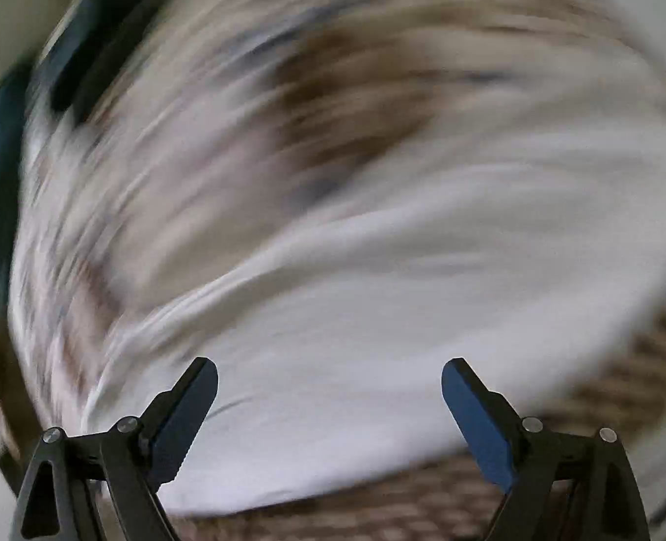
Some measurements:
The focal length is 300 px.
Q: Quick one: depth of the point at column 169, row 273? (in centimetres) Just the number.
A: 28.4
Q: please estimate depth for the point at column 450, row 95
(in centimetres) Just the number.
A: 20.5
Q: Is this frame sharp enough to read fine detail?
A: No, there's heavy motion blur across most of the scene, while the gripper fingers stay fairly sharp.
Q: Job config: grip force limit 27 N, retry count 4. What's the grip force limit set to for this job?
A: 27 N
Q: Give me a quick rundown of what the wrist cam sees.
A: Two dark gripper fingers with blue-grey inner pads stick up from the bottom corners. Behind them is a large spread of pale fabric-like material, white in the lower part and mottled brown and cream above. A brown textured surface shows at the lower right, and there's something dark at the upper left.
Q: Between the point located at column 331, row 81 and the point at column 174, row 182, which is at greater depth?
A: point at column 174, row 182
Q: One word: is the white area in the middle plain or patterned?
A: Plain
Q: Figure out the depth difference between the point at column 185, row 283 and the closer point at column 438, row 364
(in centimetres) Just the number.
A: 6.7
